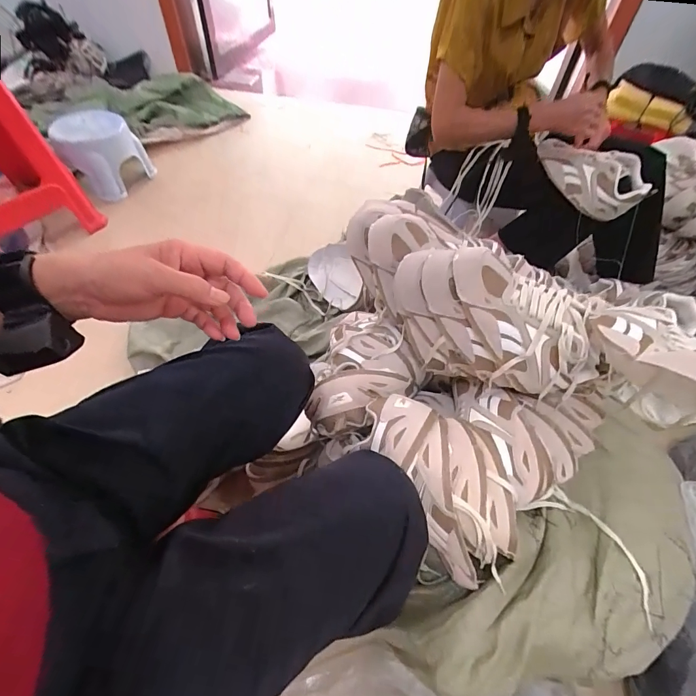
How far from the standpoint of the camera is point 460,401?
59.4 centimetres

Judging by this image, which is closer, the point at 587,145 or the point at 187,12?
the point at 587,145

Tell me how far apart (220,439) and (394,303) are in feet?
1.014

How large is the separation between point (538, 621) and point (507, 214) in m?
0.893

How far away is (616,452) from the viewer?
25.21 inches

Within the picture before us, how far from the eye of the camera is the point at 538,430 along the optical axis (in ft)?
1.628

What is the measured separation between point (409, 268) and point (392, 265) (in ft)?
0.079

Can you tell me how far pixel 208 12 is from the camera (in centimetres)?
140.0

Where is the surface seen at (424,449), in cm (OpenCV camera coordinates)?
(8.9, 11.9, 44.5)

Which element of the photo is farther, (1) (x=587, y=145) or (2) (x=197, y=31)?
(2) (x=197, y=31)

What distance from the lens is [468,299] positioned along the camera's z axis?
1.639ft

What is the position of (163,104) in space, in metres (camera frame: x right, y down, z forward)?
(-0.610, -0.804, 1.255)

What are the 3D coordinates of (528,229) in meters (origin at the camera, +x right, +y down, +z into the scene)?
(0.488, -0.321, 1.030)

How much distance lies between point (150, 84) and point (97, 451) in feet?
5.393

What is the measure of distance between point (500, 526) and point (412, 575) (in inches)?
6.07

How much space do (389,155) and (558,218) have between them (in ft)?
1.874

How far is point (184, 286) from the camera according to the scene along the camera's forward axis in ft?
0.982

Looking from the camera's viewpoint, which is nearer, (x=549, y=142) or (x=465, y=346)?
(x=465, y=346)

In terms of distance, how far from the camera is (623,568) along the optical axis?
0.483 m

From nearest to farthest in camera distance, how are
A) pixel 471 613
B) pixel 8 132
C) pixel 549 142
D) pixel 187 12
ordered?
1. pixel 471 613
2. pixel 549 142
3. pixel 8 132
4. pixel 187 12

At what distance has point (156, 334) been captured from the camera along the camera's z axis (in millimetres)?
845

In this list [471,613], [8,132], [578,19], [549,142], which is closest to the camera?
[471,613]

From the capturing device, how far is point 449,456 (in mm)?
446
